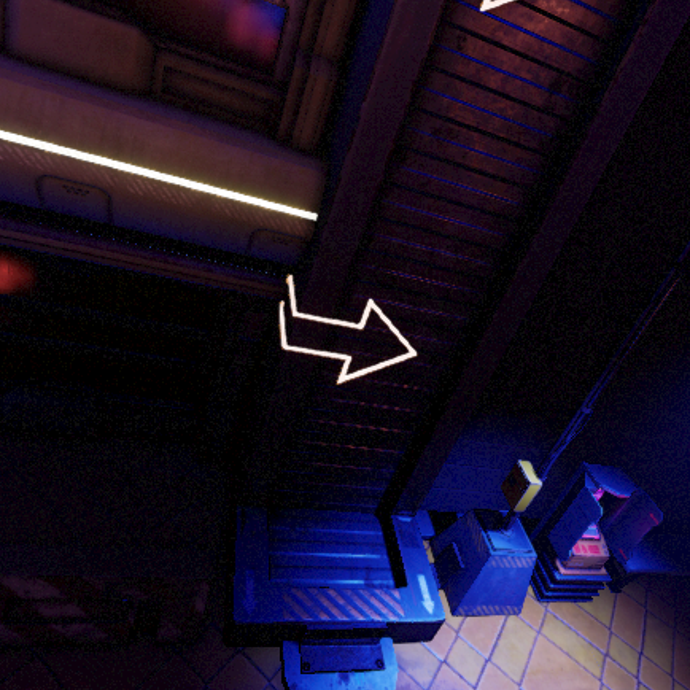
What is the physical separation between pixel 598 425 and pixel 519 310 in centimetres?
312

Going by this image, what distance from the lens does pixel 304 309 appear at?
5196 millimetres

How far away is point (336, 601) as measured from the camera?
19.8 ft

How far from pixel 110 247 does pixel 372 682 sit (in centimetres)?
539

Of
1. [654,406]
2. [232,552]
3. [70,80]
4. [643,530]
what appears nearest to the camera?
[70,80]

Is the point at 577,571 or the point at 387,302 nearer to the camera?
the point at 387,302

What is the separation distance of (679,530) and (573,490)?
4292 millimetres

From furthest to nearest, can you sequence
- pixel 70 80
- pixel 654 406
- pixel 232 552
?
1. pixel 654 406
2. pixel 232 552
3. pixel 70 80

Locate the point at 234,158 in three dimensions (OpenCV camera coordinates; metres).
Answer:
(-1.03, -1.78, 4.75)

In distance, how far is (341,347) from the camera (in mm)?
5795

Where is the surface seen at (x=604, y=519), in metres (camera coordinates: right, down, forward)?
(3.78, 2.50, 7.36)

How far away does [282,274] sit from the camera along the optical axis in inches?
231

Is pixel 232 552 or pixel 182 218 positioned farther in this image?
pixel 232 552

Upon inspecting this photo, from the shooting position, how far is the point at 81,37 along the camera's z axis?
4655mm

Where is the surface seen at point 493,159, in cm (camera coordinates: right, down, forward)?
(146, -183, 479)

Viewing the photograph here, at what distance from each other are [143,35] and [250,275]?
2.53 m

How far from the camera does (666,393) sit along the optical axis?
7381mm

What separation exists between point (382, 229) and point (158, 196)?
2.14m

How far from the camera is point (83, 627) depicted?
5.22 m

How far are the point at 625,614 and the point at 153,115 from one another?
29.7ft

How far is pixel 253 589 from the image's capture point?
5.87 metres

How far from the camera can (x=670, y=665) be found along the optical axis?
717 centimetres

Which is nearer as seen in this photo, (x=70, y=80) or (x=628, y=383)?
(x=70, y=80)
